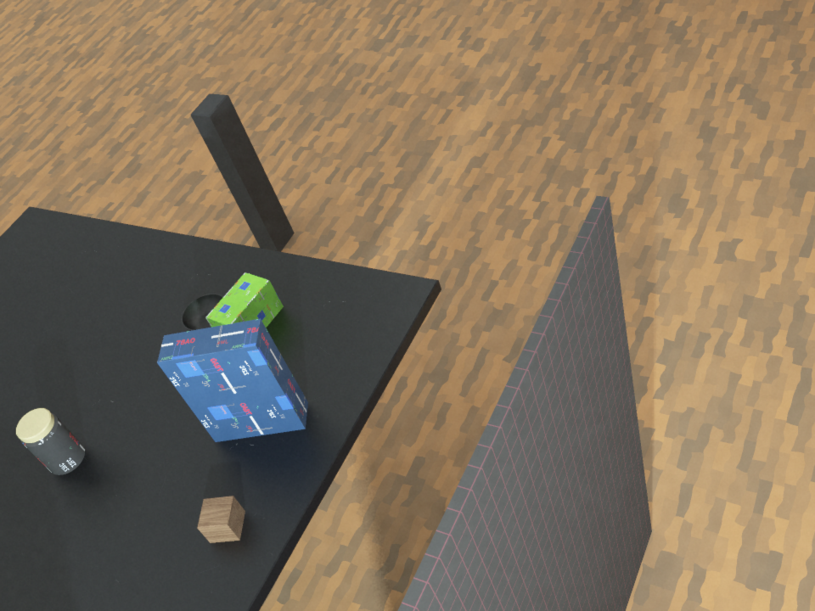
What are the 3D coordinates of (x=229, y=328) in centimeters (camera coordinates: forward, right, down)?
(141.9, -27.9, 3.7)

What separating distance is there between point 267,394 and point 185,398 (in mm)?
137

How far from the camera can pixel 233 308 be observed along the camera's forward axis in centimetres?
167.4

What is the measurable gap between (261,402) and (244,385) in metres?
0.051

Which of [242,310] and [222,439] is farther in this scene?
[242,310]

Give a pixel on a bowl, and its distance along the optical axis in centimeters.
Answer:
(199, 311), 179.8 centimeters

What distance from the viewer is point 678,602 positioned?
1.976m

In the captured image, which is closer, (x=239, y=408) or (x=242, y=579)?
(x=242, y=579)

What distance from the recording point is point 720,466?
216.4cm

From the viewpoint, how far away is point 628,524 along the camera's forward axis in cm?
186.9

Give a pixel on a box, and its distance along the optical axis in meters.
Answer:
(247,303), 1.674 meters

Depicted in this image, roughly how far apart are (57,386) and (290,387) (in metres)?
0.561

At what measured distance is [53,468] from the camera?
1.589 m

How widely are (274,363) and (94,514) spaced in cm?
42.2

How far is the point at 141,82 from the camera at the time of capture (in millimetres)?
4184

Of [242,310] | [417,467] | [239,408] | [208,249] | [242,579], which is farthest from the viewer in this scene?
[417,467]

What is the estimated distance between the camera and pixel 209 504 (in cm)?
142.2

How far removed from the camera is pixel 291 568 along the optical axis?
227.7 cm

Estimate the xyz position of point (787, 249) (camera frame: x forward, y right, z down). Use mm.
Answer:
(2552, 1073, -157)
